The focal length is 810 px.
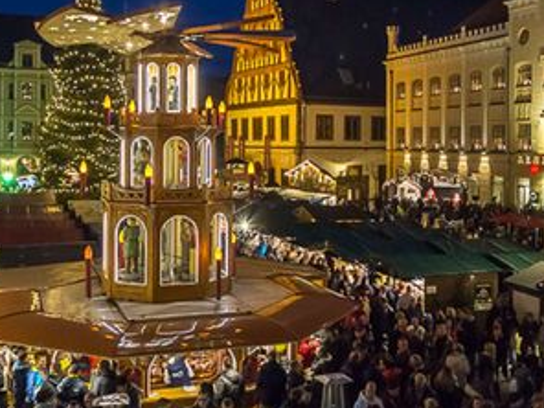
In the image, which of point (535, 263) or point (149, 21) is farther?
point (535, 263)

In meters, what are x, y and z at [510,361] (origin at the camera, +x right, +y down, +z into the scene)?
(4.15, 2.72, 14.19)

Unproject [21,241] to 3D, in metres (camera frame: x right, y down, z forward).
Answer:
(-6.22, 0.91, 20.51)

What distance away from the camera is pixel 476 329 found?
588 inches

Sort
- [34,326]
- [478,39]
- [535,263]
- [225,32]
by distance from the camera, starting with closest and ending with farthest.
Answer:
[34,326], [225,32], [535,263], [478,39]

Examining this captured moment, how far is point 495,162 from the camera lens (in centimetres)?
4130

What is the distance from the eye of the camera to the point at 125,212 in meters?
14.1

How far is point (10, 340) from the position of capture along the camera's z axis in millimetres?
11397

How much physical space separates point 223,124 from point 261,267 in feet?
12.0

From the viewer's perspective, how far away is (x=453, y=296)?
61.4ft

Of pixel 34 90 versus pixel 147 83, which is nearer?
pixel 147 83

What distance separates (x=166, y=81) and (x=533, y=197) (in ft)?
88.6

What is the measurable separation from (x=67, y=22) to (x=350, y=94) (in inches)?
1503

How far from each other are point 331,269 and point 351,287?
282 centimetres

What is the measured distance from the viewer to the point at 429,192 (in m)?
35.3

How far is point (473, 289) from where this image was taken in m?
18.9

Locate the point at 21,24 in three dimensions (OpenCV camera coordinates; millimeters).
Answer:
(-19462, -13940, 62970)

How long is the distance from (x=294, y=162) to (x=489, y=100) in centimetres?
1349

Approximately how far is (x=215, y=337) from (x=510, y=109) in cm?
3180

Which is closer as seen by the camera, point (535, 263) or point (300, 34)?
point (535, 263)

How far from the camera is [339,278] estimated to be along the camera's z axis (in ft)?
65.7

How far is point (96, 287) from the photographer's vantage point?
49.2ft

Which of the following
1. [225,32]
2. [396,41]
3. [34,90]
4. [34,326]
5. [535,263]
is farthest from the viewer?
[34,90]
